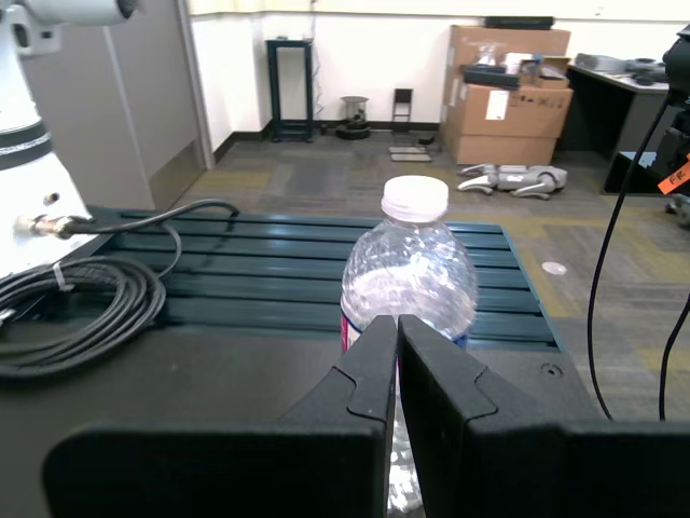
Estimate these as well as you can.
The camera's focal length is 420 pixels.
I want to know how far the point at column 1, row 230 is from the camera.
Roughly 0.43 metres.

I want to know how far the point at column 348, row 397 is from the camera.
Roughly 0.06 metres.

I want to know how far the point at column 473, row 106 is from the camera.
Roughly 2.85 metres.

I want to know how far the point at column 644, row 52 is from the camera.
Roughly 3.23 metres.

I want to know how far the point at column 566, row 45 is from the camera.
Roughly 3.03 metres.

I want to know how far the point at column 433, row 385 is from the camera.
Roughly 0.07 metres.

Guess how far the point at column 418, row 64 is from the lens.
3.34 metres, roughly.

